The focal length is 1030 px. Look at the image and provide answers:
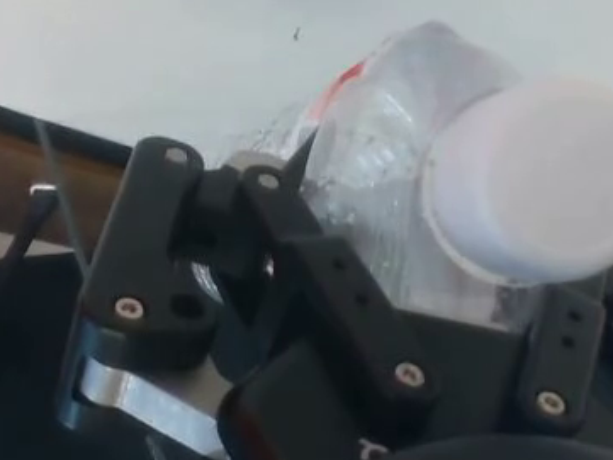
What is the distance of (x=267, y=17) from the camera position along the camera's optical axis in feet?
1.531

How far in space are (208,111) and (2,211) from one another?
596 millimetres

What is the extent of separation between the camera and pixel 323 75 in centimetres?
53.2

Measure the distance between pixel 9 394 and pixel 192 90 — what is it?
1.099 meters

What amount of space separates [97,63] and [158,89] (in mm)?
43

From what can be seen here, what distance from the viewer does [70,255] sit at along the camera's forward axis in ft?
5.072

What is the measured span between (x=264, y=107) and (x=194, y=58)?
77mm

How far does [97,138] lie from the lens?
26.84 inches

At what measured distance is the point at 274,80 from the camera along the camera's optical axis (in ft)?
1.792

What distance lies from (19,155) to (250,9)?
0.481m

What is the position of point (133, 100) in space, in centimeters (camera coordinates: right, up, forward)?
(-10.0, 7.4, 59.9)

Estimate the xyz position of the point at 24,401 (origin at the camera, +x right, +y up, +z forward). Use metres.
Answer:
(-0.426, -0.259, 1.536)

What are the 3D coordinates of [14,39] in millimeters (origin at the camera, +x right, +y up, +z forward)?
(-144, 94, 514)

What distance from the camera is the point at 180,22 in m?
0.478

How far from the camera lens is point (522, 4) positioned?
434 mm

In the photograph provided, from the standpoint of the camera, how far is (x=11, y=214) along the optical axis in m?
1.137

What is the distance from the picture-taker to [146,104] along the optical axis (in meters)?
0.600
